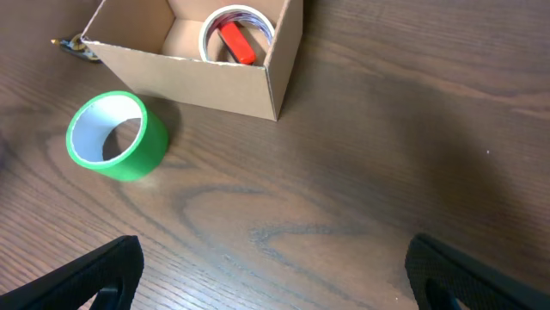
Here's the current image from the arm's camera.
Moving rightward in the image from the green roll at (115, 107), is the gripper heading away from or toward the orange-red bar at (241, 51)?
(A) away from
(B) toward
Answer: B
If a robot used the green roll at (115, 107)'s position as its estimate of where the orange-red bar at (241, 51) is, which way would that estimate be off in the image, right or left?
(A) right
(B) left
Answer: B
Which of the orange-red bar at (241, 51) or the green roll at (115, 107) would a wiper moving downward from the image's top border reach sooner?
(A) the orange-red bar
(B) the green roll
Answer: A
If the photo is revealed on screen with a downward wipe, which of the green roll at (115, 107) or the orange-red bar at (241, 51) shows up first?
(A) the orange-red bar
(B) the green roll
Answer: A
